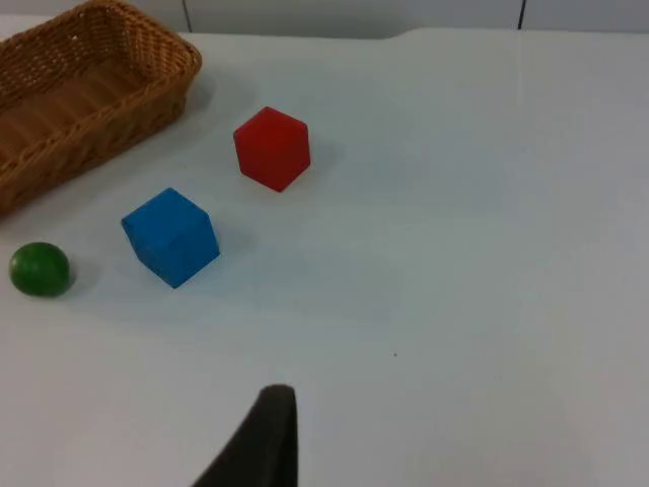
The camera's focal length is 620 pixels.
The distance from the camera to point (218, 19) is 0.78 m.
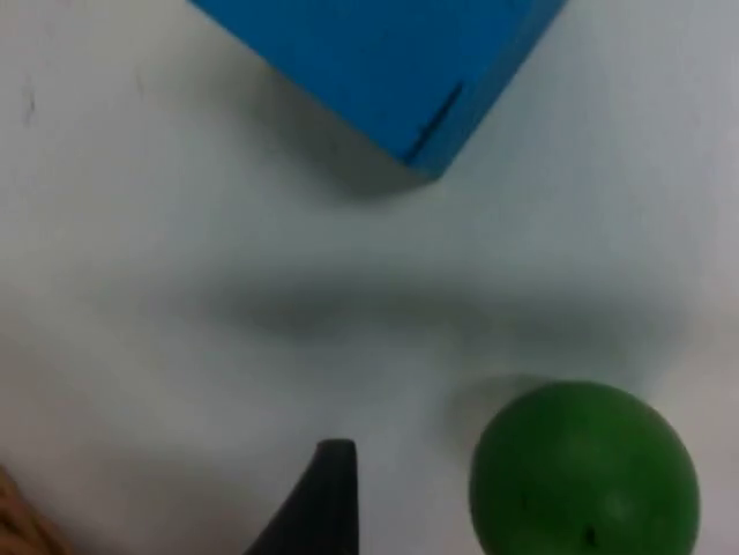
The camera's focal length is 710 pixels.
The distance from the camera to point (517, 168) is 0.16 m.
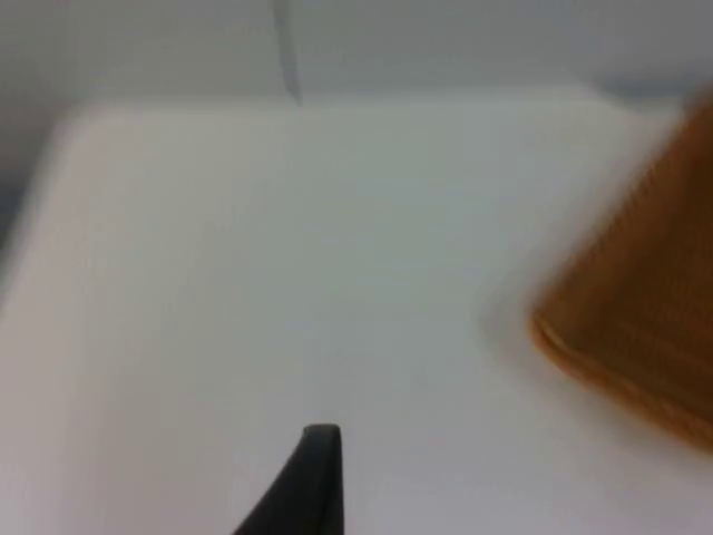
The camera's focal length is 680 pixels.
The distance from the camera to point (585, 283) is 0.47 m.
